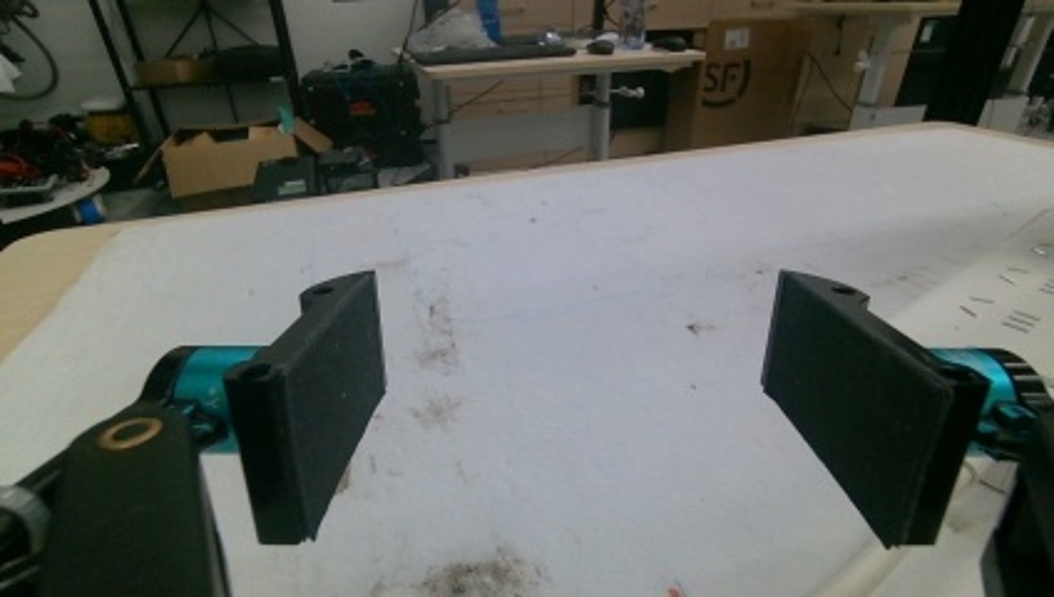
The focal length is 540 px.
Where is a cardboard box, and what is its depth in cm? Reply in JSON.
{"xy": [734, 95], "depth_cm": 253.3}
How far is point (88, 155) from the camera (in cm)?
245.8
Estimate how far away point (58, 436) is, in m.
0.20
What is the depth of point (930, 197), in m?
0.40
